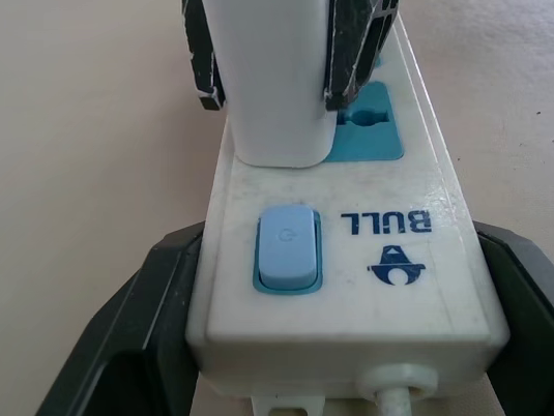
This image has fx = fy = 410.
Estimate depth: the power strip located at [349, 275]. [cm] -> 7.6
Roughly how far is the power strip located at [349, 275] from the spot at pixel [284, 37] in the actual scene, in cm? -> 4.5
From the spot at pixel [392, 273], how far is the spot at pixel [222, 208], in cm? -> 3.9
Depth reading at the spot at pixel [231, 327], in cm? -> 7.1
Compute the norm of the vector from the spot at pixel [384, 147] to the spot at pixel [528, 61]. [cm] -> 11.6
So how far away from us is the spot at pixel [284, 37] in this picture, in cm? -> 7.2
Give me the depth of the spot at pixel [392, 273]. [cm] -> 7.5
